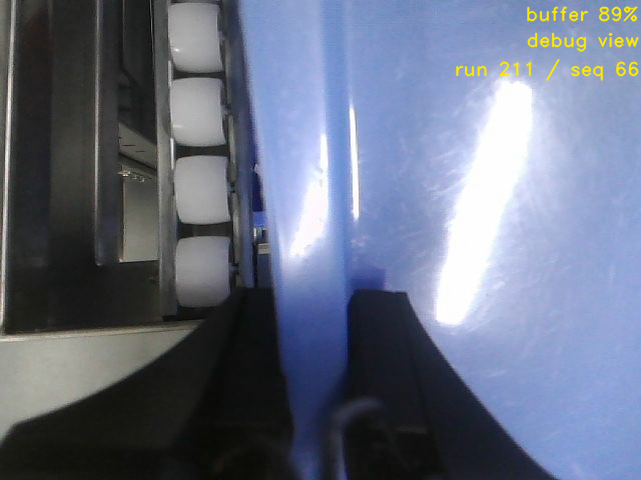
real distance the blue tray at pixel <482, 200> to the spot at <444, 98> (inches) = 1.2
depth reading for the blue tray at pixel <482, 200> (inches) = 5.4
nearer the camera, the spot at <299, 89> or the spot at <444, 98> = spot at <299, 89>
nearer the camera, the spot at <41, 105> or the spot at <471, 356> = spot at <471, 356>
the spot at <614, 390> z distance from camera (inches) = 5.8
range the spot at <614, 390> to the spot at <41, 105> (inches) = 9.5
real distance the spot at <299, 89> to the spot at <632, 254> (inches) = 4.5
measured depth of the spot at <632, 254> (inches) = 5.6
